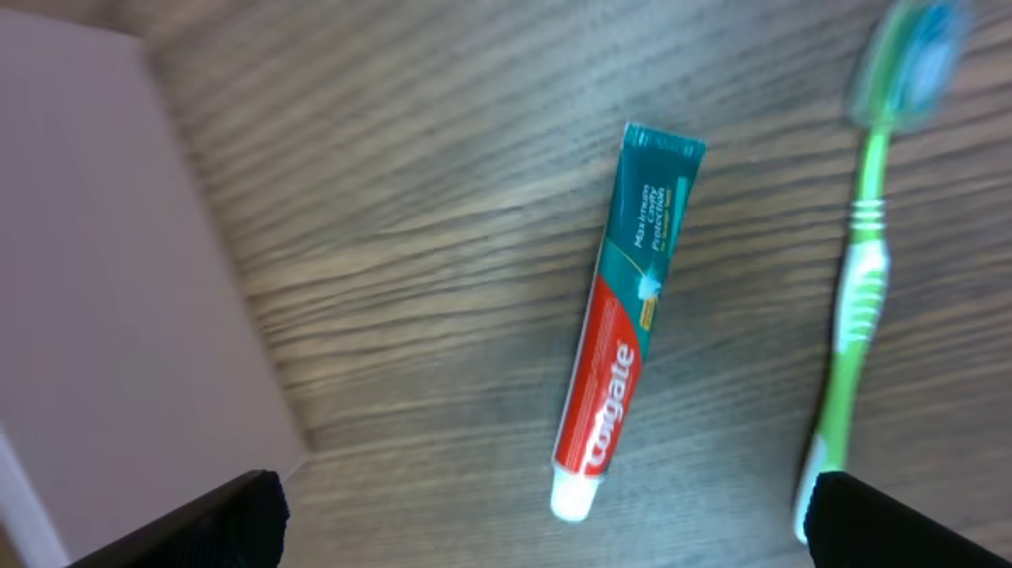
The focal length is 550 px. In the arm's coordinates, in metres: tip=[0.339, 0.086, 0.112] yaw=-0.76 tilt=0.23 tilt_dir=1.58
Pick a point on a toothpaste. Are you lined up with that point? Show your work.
Toothpaste: at (661, 155)
Where the gripper would land: (586, 330)
Offset right in the picture: about 0.023 m
Offset up in the picture: about 0.059 m
Picture right, in the arm's axes = (cos(yaw), sin(yaw)) = (cos(-0.76), sin(-0.76)) = (0.725, -0.689)
Picture up, in the arm's axes = (-sin(yaw), cos(yaw)) = (0.689, 0.725)
Move = offset right * picture right + offset up * picture up = 0.023 * (0.725, -0.689) + 0.059 * (0.689, 0.725) = (0.057, 0.027) m
New position = tip + move = (0.339, 0.086) + (0.057, 0.027) = (0.396, 0.113) m
Distance to move = sqrt(0.057^2 + 0.027^2) = 0.063 m
Lined up (within 0.02 m)? 0.063 >= 0.02, so no
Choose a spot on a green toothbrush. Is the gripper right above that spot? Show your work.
Green toothbrush: at (912, 53)
Where the gripper would land: (586, 330)
Offset right in the picture: about 0.088 m
Offset up in the picture: about 0.086 m
Picture right, in the arm's axes = (cos(yaw), sin(yaw)) = (cos(-0.76), sin(-0.76)) = (0.725, -0.689)
Picture up, in the arm's axes = (-sin(yaw), cos(yaw)) = (0.689, 0.725)
Move = offset right * picture right + offset up * picture up = 0.088 * (0.725, -0.689) + 0.086 * (0.689, 0.725) = (0.123, 0.002) m
New position = tip + move = (0.339, 0.086) + (0.123, 0.002) = (0.462, 0.088) m
Distance to move = sqrt(0.123^2 + 0.002^2) = 0.123 m
Lined up (within 0.02 m)? 0.123 >= 0.02, so no
